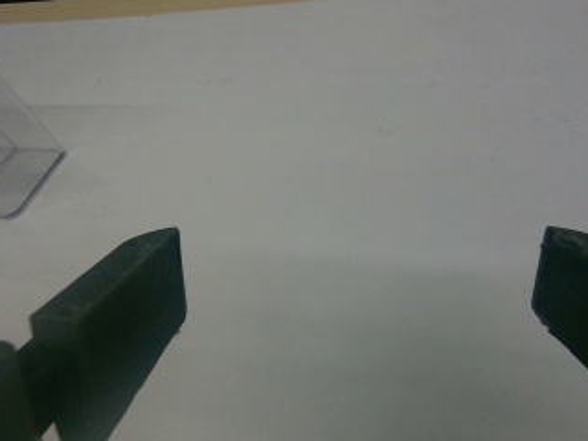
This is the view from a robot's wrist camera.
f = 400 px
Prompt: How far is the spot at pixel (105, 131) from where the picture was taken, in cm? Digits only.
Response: 28.4

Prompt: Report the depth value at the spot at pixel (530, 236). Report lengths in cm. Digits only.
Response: 16.8

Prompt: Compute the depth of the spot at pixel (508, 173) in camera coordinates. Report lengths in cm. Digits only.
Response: 19.1

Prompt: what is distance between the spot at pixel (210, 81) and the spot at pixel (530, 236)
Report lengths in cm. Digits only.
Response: 23.5

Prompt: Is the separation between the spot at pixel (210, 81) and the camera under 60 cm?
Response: yes

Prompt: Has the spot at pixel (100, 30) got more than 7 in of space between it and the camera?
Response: yes

